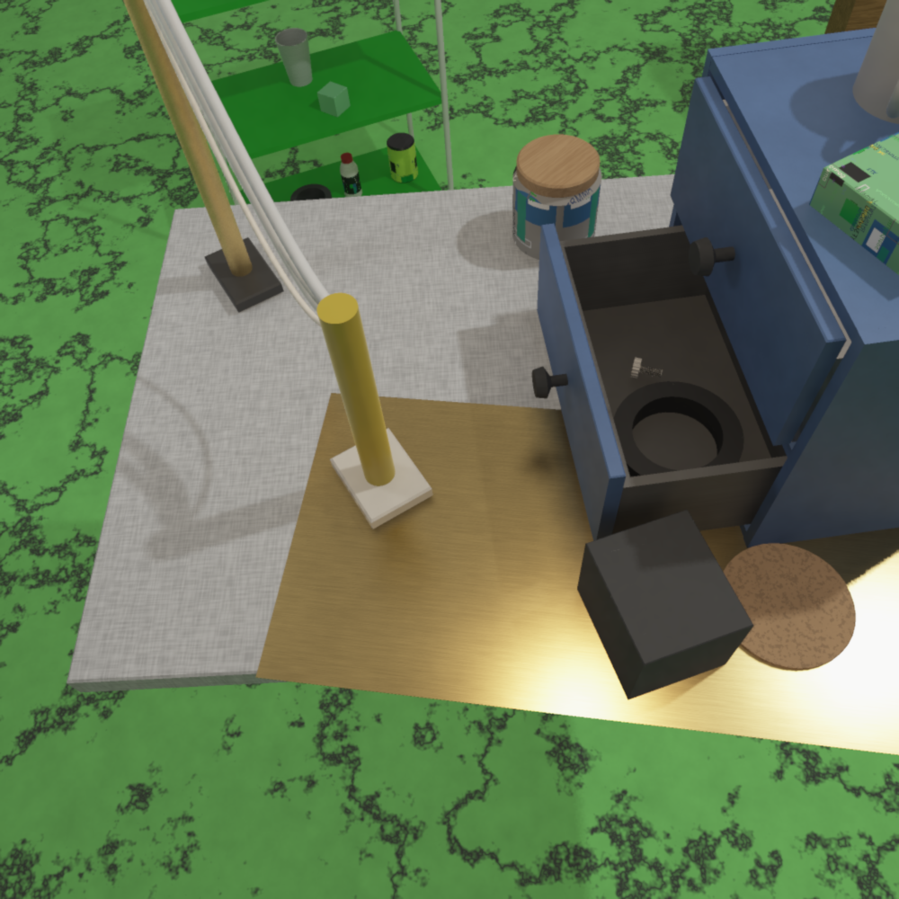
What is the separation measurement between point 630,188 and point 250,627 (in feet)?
2.07

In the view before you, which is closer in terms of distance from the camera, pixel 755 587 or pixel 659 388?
pixel 755 587

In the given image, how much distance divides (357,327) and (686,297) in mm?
403

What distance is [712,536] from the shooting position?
66.7 cm

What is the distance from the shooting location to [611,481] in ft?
1.86

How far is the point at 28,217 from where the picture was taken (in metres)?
2.21

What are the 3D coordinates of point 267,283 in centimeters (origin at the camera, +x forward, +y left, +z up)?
(83.7, 19.1, 17.4)

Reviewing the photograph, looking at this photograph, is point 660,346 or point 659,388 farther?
point 660,346

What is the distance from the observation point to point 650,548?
57.2 centimetres

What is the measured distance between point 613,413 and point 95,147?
2.20 m

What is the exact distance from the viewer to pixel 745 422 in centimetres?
71.1

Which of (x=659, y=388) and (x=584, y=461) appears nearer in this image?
(x=584, y=461)

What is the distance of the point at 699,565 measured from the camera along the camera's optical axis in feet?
1.85

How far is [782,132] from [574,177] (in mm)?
255

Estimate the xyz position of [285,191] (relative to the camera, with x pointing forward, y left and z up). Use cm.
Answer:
(218.3, 44.8, 70.6)

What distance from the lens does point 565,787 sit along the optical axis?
1336 millimetres

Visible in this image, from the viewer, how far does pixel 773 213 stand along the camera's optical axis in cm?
52.0

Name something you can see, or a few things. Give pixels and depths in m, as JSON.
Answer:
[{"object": "box", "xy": [661, 603], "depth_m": 0.550}]
